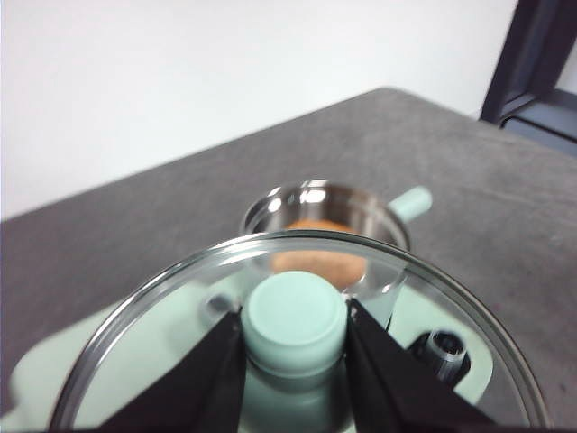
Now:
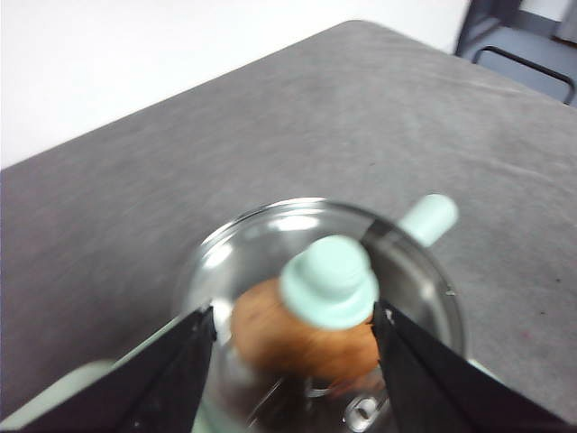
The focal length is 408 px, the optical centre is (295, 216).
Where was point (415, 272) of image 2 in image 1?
[392, 224]
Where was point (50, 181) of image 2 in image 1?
[153, 186]
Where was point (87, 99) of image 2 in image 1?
[182, 134]
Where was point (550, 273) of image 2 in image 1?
[523, 268]
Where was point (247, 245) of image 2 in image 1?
[287, 202]
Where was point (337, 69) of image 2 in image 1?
[366, 122]
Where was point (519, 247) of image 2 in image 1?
[499, 249]
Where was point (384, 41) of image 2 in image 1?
[406, 103]
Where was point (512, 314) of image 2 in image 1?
[486, 291]
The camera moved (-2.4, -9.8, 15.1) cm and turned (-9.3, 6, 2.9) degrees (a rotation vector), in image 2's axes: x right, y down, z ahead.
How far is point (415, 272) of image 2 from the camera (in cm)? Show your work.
In image 1: (392, 224)
Lens distortion: small
With the camera's turn undone = (392, 224) rotated by (9.3, -6, -2.9) degrees = (347, 154)
Shift in y = 154 − 272 = -118 px
Pixels from centre = 154 − 216 = -62 px
Depth = (focal length × move down − pixels from centre × move ahead) / shift = (408 × (-9.8) − (-62) × 15.1) / (-118) = (-3998.4 − (-936.2)) / (-118) = -3062.2 / (-118) = 26.0 cm
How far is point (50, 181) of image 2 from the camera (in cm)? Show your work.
In image 1: (153, 186)
Lens distortion: small
With the camera's turn undone = (153, 186) rotated by (9.3, -6, -2.9) degrees = (96, 124)
Shift in y = 124 − 181 = -57 px
Pixels from centre = 124 − 216 = -92 px
Depth = (focal length × move down − pixels from centre × move ahead) / shift = (408 × (-9.8) − (-92) × 15.1) / (-57) = (-3998.4 − (-1389.2)) / (-57) = -2609.2 / (-57) = 45.8 cm
